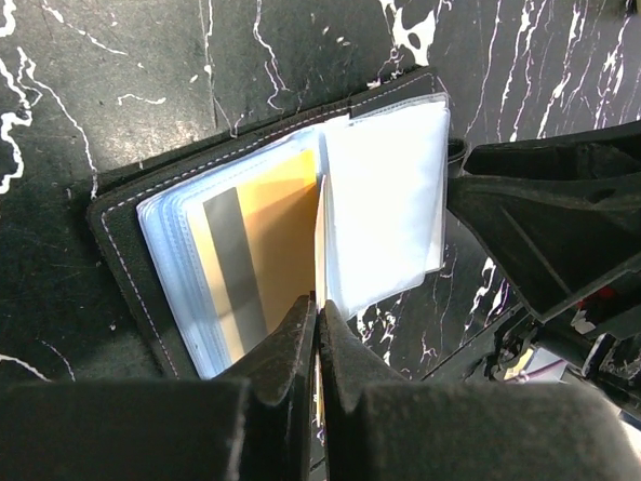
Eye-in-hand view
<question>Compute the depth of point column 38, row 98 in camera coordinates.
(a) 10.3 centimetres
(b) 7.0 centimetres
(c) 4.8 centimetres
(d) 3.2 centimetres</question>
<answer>(a) 10.3 centimetres</answer>
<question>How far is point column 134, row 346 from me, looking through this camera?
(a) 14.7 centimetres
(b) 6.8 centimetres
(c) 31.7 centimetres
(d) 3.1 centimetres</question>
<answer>(a) 14.7 centimetres</answer>
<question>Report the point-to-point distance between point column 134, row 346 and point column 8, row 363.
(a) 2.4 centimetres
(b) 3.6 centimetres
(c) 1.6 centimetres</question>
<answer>(b) 3.6 centimetres</answer>
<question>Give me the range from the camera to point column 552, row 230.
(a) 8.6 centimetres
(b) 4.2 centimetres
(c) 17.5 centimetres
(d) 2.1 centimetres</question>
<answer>(c) 17.5 centimetres</answer>
